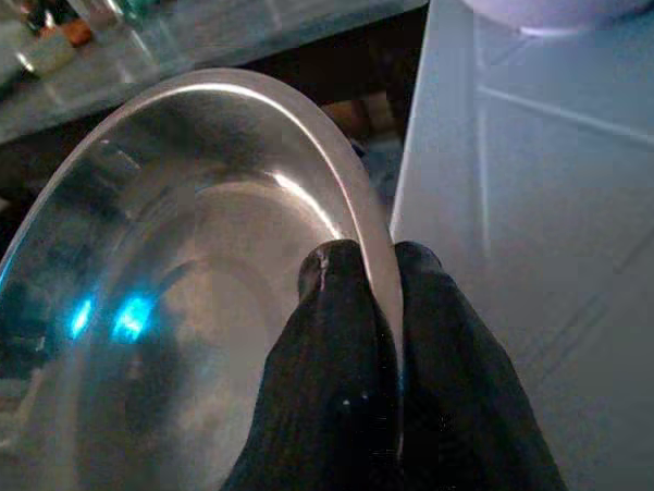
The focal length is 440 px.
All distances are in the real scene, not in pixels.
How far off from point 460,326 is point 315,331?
2.1cm

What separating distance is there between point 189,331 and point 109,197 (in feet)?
0.189

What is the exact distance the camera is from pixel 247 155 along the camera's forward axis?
5.33 inches

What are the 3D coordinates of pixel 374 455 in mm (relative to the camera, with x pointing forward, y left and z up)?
(62, -7, -29)

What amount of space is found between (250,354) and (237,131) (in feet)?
0.212

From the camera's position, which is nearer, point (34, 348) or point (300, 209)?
point (300, 209)

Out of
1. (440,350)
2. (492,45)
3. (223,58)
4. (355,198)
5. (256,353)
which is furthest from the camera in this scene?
(223,58)

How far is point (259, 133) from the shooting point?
0.398 feet

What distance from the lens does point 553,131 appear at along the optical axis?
16.9cm

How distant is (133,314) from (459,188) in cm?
13.3

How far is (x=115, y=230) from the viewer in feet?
0.543

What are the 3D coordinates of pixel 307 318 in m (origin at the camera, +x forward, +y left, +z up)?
(0.068, 0.003, -0.011)

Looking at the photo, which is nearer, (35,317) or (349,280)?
(349,280)

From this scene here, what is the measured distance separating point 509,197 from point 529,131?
38 millimetres

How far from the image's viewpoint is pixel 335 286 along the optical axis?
0.237 ft

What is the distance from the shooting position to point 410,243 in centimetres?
8.4

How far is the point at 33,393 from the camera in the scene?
0.161 m

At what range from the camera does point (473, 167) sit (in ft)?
0.575

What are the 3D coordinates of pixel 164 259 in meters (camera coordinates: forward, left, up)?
(0.162, 0.059, -0.005)

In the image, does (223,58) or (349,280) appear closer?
(349,280)

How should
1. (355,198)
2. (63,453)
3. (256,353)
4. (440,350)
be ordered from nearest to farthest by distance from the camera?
1. (440,350)
2. (355,198)
3. (256,353)
4. (63,453)

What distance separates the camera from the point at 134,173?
0.155m

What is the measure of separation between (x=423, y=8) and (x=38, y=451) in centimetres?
38.7
